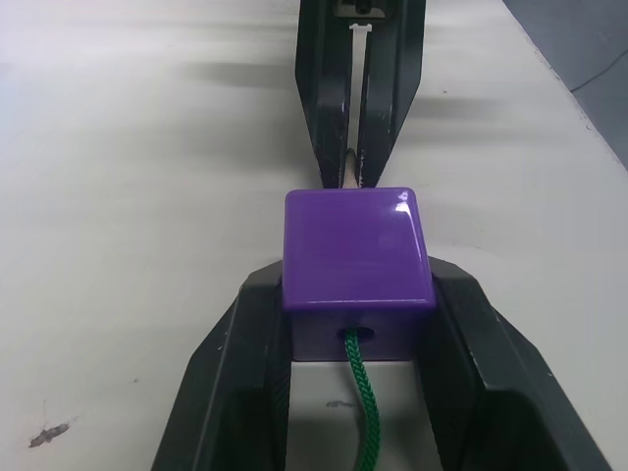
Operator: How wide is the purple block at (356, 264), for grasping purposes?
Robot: Somewhere near 2.9cm.
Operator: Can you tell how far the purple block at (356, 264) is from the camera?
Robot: Approximately 7.7cm.
